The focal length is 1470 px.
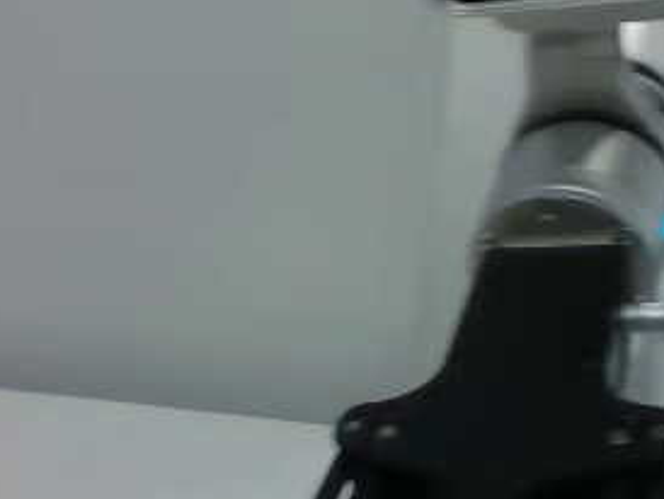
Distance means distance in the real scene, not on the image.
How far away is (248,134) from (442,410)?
45.9cm

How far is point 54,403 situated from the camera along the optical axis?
830 mm

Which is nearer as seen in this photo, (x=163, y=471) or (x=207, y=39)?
(x=163, y=471)

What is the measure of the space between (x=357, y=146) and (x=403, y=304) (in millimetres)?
97

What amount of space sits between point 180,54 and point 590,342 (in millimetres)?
475

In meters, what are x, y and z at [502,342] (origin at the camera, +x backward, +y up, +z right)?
(-0.440, -0.028, 0.051)

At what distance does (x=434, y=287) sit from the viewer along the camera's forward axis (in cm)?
87.1

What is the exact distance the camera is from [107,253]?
882 mm

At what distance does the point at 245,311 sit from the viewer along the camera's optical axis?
0.881 metres

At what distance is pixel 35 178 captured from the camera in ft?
2.880

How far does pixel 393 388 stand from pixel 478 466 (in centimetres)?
47.4

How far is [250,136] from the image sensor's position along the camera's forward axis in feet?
2.828

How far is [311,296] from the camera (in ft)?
2.872

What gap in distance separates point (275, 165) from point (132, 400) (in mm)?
171

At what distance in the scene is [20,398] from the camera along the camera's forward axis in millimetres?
831

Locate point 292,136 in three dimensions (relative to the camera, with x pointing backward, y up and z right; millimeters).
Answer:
(-860, 66, -23)

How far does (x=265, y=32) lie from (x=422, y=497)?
0.473m

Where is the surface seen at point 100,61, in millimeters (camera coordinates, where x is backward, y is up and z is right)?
(-861, 110, -135)

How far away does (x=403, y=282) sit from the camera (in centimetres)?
86.8
